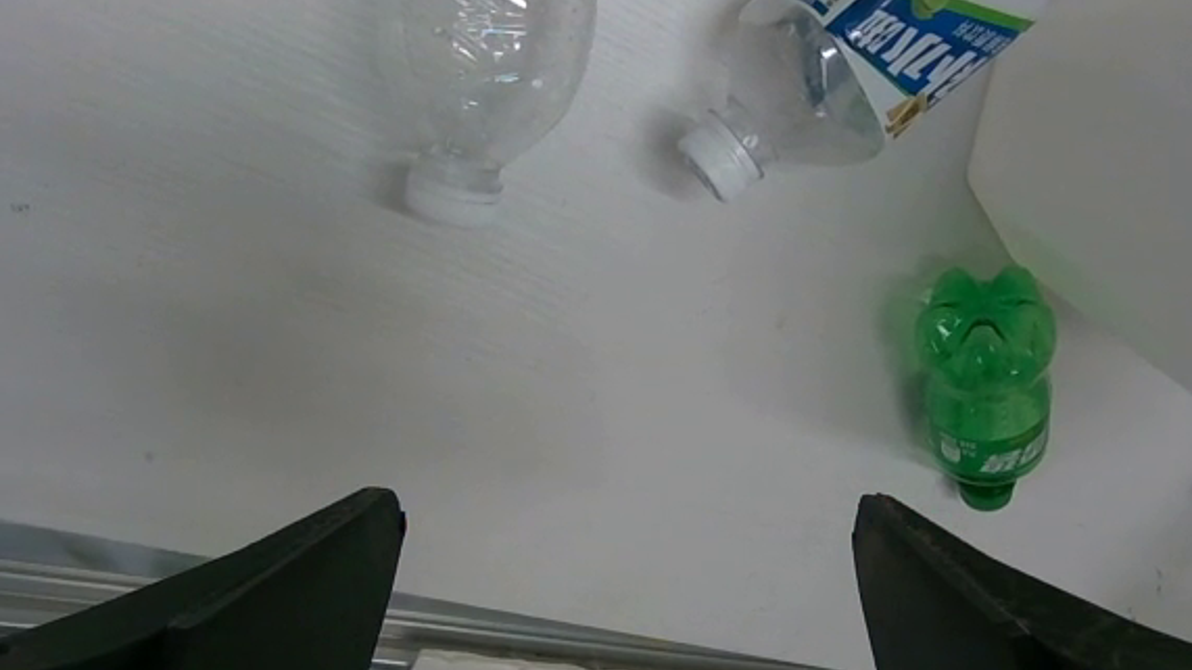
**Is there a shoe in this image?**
no

